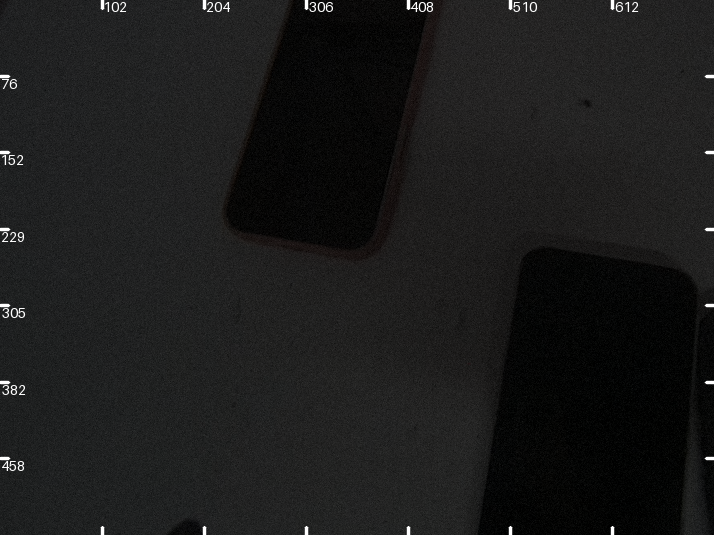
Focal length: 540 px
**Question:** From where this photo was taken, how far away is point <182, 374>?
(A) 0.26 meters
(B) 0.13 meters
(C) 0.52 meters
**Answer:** (A)

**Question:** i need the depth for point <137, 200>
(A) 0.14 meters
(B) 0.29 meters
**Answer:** (B)

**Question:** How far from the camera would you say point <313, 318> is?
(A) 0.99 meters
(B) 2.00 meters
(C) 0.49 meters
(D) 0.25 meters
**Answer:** (D)

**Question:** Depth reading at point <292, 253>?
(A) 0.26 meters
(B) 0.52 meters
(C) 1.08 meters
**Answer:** (A)

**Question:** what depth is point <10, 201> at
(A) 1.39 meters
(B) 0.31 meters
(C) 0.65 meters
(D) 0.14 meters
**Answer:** (B)

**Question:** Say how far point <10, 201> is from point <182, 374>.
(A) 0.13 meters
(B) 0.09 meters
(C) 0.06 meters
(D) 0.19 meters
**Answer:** (A)

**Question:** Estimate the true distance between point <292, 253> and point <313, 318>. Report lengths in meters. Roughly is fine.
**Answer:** 0.03 meters.

